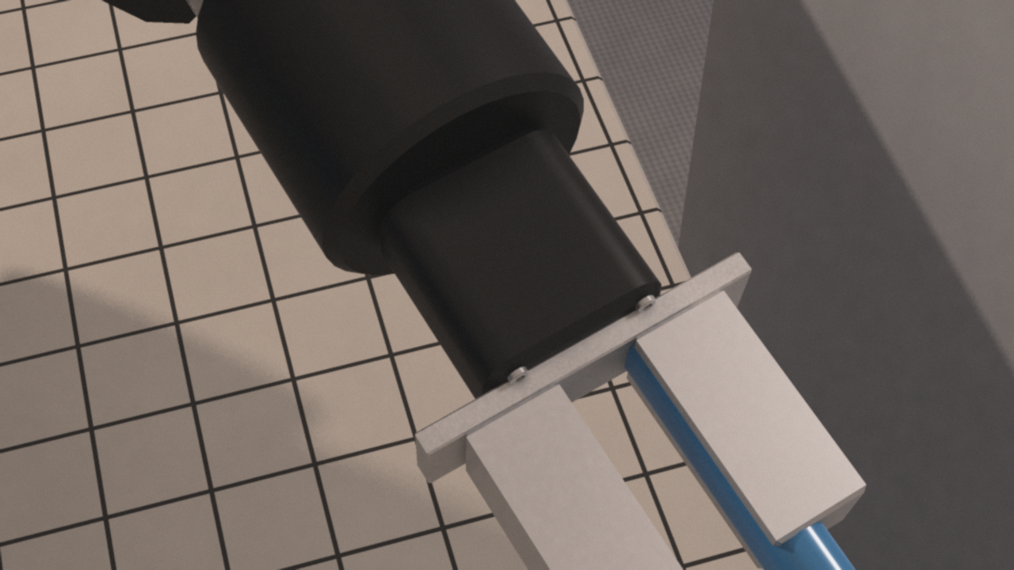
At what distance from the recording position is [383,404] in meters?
0.588

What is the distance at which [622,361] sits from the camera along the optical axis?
1.185ft

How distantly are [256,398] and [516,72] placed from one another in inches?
10.67

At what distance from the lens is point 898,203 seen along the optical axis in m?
0.950

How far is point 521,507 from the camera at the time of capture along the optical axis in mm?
333

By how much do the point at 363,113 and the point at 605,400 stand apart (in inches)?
10.34

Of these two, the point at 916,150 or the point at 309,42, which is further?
the point at 916,150

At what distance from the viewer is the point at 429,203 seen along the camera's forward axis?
1.177ft

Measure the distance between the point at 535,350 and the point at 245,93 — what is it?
0.316 ft

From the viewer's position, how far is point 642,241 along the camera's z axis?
63.2cm

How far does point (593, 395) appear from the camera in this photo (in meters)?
0.590

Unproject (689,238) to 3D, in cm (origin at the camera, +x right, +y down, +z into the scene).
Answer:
(16.4, -4.2, 140.2)

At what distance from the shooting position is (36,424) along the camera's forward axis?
58.3cm

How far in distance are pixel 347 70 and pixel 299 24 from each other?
1.8 cm

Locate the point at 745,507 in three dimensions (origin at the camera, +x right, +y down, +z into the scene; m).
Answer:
(0.052, 0.048, 0.339)

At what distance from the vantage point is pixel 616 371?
365 millimetres

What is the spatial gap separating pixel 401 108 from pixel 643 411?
26.6cm

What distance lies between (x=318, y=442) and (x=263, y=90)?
9.30 inches

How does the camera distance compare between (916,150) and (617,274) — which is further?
(916,150)

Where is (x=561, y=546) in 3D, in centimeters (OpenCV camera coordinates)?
(1.1, 5.5, 32.9)
